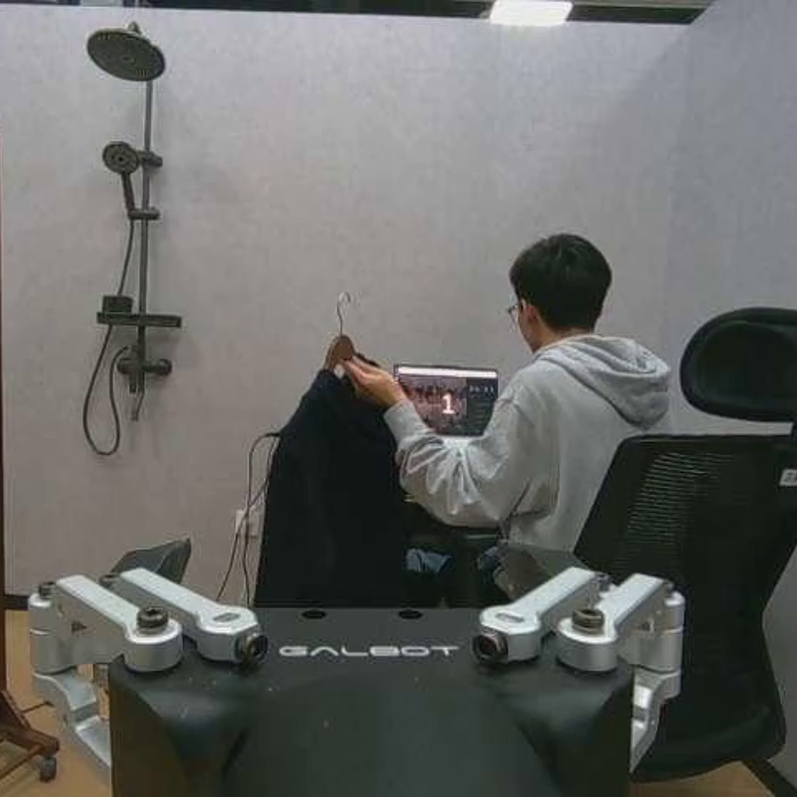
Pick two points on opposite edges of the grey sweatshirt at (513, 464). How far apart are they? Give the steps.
Real span ~ 50.9 cm
Edge pixels: (418, 502), (667, 405)
Span in the image = sqrt((667 - 418)**2 + (502 - 405)**2) = 267 px
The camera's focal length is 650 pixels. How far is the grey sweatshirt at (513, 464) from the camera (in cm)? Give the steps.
Distance from the camera = focal length * real span / span in the image = 650 * 50.9 / 267 = 123.9 cm
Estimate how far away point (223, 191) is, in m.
2.269
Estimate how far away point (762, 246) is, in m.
1.735
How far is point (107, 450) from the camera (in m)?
2.363
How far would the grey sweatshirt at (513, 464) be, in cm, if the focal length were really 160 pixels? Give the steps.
Distance from the camera = focal length * real span / span in the image = 160 * 50.9 / 267 = 30.5 cm
